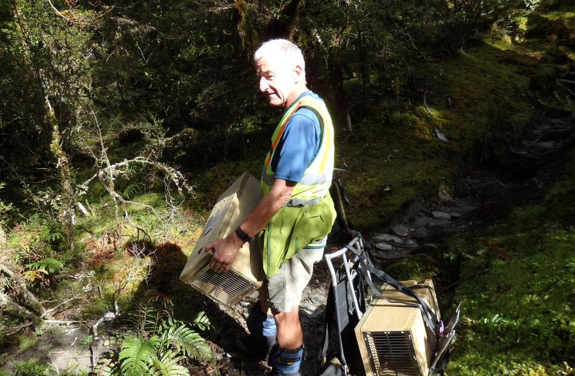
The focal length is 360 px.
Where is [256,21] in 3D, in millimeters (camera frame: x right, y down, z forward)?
(-496, -2701, 5906)

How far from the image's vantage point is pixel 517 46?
13102mm

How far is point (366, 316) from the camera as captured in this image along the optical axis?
2.99 meters

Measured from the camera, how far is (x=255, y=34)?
580 centimetres

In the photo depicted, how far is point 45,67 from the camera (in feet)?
16.1

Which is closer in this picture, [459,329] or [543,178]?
[459,329]

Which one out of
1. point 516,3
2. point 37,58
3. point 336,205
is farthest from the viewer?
point 516,3

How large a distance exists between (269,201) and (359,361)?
186cm

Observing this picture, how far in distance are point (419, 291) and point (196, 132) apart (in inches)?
184

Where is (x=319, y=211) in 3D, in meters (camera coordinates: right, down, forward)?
(0.24, 0.17, 2.76)

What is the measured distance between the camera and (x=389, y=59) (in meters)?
7.71

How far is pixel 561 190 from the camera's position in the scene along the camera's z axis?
5.03m

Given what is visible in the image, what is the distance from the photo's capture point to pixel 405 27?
7125mm

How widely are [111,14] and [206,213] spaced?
4.05m

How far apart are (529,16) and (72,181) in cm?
1633

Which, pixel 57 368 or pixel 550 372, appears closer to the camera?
pixel 550 372

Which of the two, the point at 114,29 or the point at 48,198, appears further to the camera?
the point at 114,29

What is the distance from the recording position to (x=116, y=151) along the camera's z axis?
8.04m

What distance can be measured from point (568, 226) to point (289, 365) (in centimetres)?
340

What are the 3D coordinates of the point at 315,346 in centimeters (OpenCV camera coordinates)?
(30, 168, 387)

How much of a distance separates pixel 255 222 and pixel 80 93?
5.07 m

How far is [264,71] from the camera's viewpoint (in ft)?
8.57

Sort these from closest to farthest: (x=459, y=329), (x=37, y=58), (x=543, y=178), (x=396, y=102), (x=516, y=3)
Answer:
(x=459, y=329) → (x=37, y=58) → (x=543, y=178) → (x=396, y=102) → (x=516, y=3)
